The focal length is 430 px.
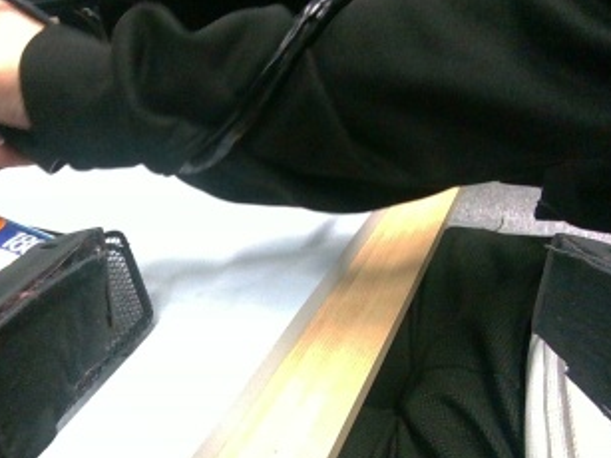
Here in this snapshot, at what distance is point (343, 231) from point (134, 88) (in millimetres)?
202

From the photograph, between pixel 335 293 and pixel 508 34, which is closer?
pixel 508 34

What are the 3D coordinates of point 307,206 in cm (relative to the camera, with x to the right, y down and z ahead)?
(0.1, -1.3, 24.6)

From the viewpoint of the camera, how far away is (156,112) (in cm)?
20.1

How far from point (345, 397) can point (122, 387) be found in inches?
4.96

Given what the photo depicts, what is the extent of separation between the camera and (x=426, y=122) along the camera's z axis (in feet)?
0.651

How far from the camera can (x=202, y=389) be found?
23.3 centimetres

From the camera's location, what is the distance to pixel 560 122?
0.187 metres

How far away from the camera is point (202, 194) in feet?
1.423

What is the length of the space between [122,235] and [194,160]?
0.072m

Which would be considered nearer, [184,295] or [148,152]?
[148,152]

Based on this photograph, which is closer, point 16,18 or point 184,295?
point 16,18

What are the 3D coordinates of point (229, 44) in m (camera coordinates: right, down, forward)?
(-0.035, -0.084, 0.195)

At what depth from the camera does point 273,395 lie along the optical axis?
248 mm

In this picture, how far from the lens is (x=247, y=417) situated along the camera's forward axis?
236 mm

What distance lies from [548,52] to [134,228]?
1.111ft

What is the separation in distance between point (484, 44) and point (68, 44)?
0.621ft

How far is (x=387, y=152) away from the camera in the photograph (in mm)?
211

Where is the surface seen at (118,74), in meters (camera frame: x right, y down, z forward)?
(-0.086, -0.071, 0.194)

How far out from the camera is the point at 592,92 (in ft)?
0.597

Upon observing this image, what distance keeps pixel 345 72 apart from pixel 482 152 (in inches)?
2.93
